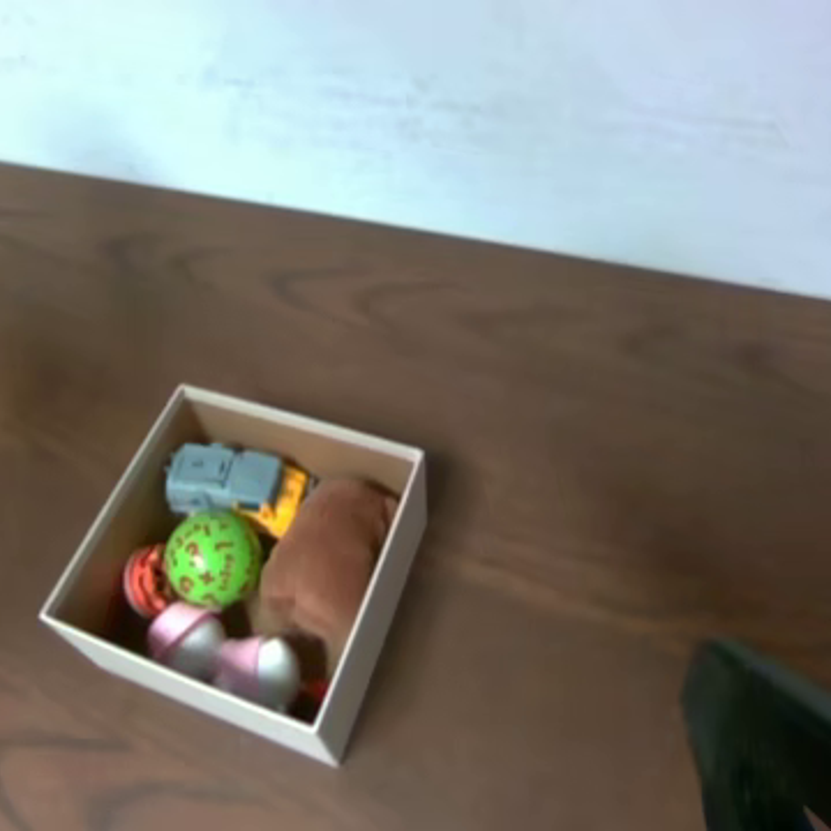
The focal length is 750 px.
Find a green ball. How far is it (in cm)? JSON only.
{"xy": [211, 555], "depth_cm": 49.3}
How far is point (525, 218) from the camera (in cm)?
69.8
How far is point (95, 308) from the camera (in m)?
0.747
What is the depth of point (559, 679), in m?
0.494
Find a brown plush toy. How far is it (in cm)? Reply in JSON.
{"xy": [319, 566], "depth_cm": 47.0}
